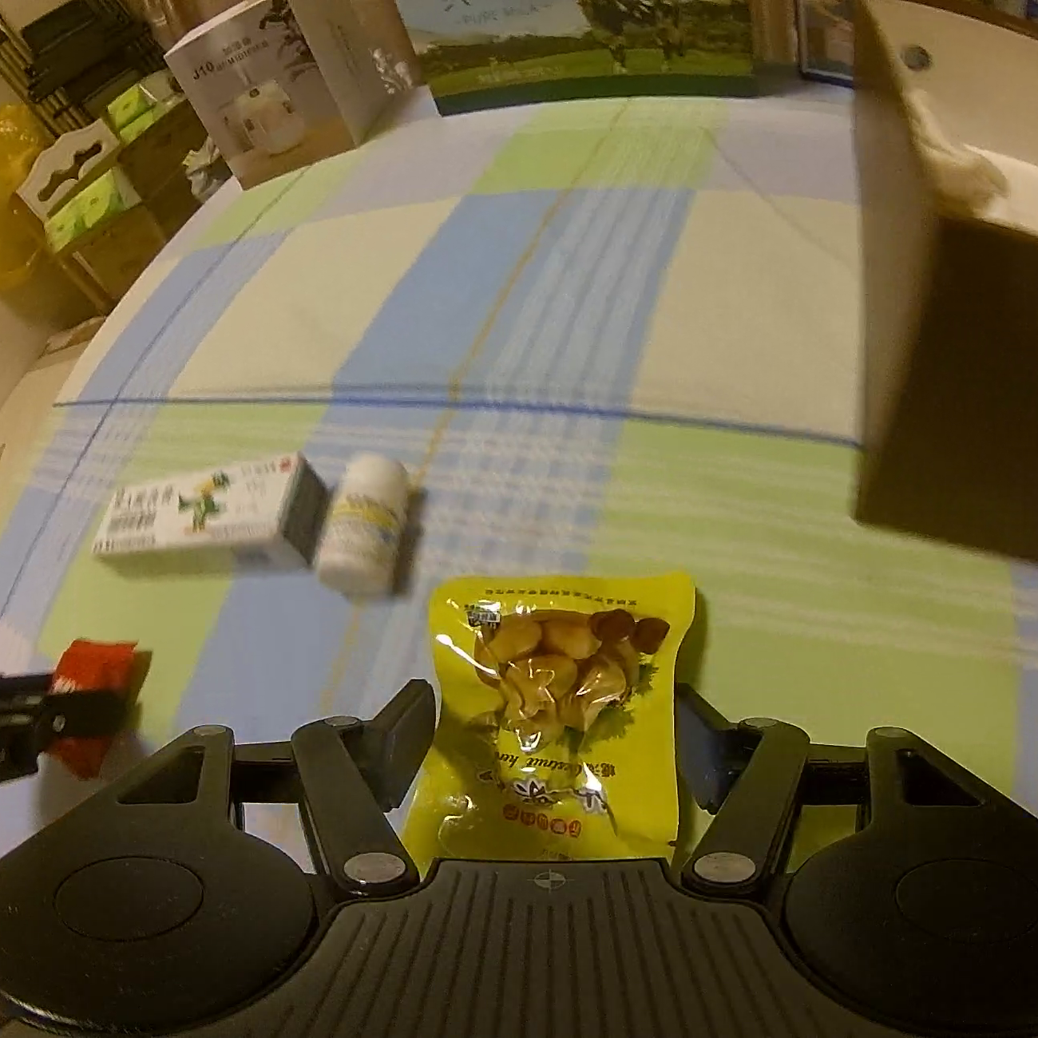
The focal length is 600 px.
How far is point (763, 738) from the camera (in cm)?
8.8
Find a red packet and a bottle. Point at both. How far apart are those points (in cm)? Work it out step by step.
Red packet: at (91, 664), depth ≈ 20.3 cm
Bottle: at (357, 552), depth ≈ 19.1 cm
Gap across the image ≈ 14.5 cm
Depth gap = 20.3 - 19.1 = 1.2 cm
Distance = √(gap across the image² + depth gap²) = √(14.5² + 1.2²) = 14.5 cm
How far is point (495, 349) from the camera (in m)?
0.254
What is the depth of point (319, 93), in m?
0.373
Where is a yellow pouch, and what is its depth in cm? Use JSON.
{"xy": [552, 751], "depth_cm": 13.8}
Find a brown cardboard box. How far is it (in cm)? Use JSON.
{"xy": [1027, 373], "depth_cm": 9.7}
